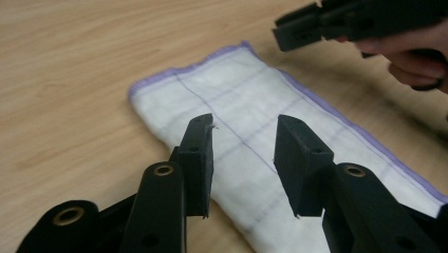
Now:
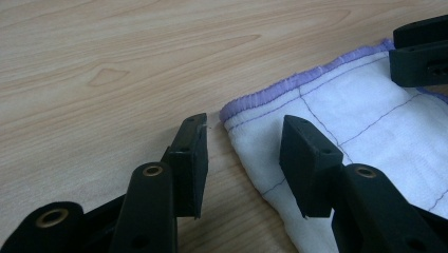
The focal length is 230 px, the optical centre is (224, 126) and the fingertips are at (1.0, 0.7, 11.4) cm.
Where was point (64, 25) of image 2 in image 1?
[13, 60]
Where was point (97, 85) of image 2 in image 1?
[43, 95]
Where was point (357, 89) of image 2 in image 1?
[219, 73]
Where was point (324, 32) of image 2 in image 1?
[207, 41]
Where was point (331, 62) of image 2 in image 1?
[201, 59]
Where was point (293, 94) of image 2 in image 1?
[172, 78]
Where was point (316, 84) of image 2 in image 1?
[190, 73]
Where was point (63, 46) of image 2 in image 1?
[15, 74]
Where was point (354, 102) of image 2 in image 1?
[216, 81]
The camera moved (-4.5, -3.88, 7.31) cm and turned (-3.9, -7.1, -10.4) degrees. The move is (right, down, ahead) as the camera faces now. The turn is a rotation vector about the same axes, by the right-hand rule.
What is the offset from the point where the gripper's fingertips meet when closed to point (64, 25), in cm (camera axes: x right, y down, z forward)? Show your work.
In image 1: (13, 60)
Lens distortion: small
Without the rotation = (13, 60) rotated by (3.9, 7.1, 10.4) degrees = (71, 18)
Shift in x = 71 - 64 = 7 px, too small to triangulate
Depth by eye ≈ 13.9 cm
Right of the camera = (x - centre x) · depth / focal length = (64 - 224) · 13.9 / 230 = -9.7 cm
Down from the camera = (y - centre y) · depth / focal length = (25 - 126) · 13.9 / 230 = -6.1 cm
From the fingertips = (right, down, depth) - fingertips = (-9.7, -6.1, 13.9) - (1.0, 0.7, 11.4) = (-10.7, -6.8, 2.5) cm
Between the fingers? no
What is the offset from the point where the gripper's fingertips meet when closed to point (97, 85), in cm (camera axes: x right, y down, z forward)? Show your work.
In image 1: (43, 95)
Lens distortion: small
Without the rotation = (43, 95) rotated by (3.9, 7.1, 10.4) degrees = (92, 54)
Shift in y = 54 - 85 = -31 px
Pixels from centre = 54 - 126 = -72 px
Depth = (focal length · move down - pixels from centre · move ahead) / shift = (230 · (-3.88) - (-72) · 7.31) / (-31) = (-892.4 - (-526.32)) / (-31) = -366.08 / (-31) = 11.8 cm
Right of the camera = (x - centre x) · depth / focal length = (97 - 224) · 11.8 / 230 = -6.5 cm
Down from the camera = (y - centre y) · depth / focal length = (85 - 126) · 11.8 / 230 = -2.1 cm
From the fingertips = (right, down, depth) - fingertips = (-6.5, -2.1, 11.8) - (1.0, 0.7, 11.4) = (-7.5, -2.8, 0.4) cm
Between the fingers? no
